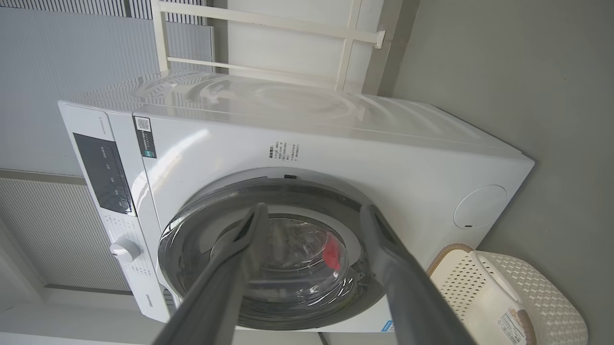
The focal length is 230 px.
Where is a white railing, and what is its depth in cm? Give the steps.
Location: (242, 17)
Edges: (156, 45), (381, 45)
Size in pixels = 381 - 156 = 225 px
Real size: about 88.3 cm
Depth = focal length * real size / size in pixels = 230 * 88.3 / 225 = 90.3 cm
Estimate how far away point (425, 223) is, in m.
0.46
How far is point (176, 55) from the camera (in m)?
0.94
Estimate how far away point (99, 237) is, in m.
1.42
